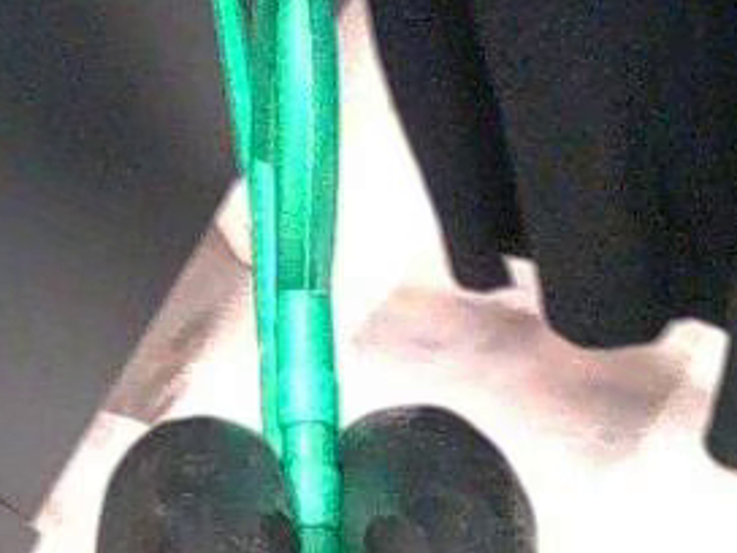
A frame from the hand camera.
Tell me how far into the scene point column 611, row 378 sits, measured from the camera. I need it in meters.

0.88 meters.

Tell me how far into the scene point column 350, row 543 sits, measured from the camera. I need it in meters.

0.08 meters.

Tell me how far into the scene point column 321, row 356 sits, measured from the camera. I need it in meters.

0.10 meters.

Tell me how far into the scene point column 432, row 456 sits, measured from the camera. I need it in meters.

0.08 meters.

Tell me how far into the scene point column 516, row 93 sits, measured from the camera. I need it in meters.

0.60 meters.

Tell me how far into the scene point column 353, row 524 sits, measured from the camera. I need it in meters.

0.08 meters.

